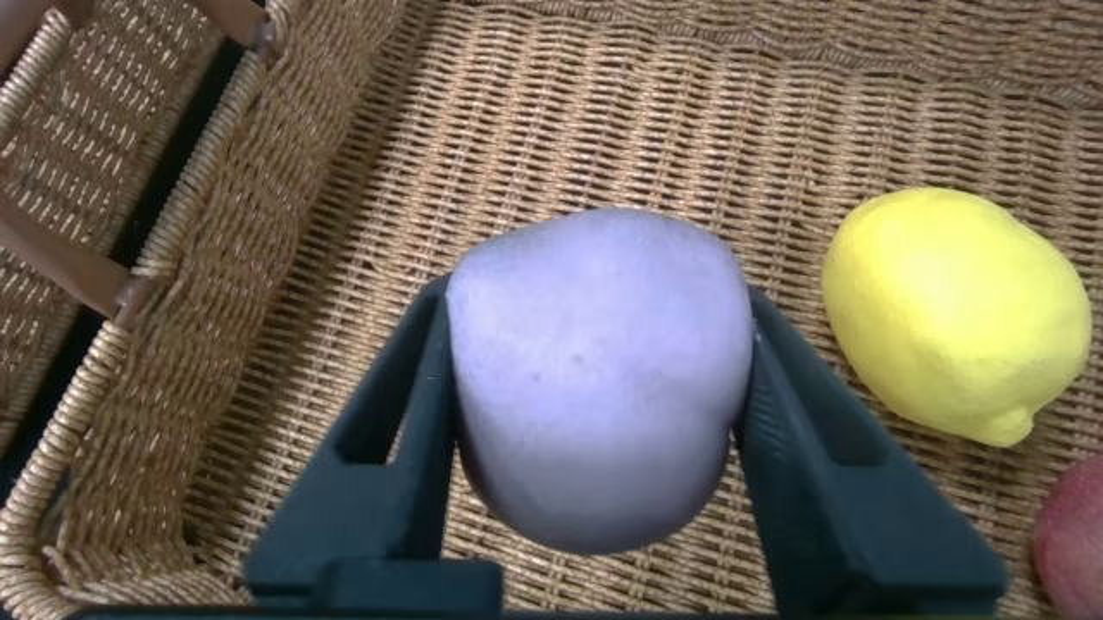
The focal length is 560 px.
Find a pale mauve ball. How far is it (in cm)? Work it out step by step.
Position in the image: (598, 303)
Endpoints: (458, 394), (748, 368)
Apparent span = √((748 - 458)² + (394 - 368)²) = 291 px
Real span ≈ 4.8 cm
Depth = focal length · real span / apparent span = 560 · 4.8 / 291 = 9.2 cm
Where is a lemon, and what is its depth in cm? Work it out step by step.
Position in the image: (955, 295)
Endpoints: (884, 402), (1017, 220)
Apparent span = √((1017 - 884)² + (402 - 220)²) = 225 px
Real span ≈ 6.6 cm
Depth = focal length · real span / apparent span = 560 · 6.6 / 225 = 16.4 cm
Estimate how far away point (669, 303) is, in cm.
9.1
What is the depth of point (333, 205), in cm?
25.4
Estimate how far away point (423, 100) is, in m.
0.26
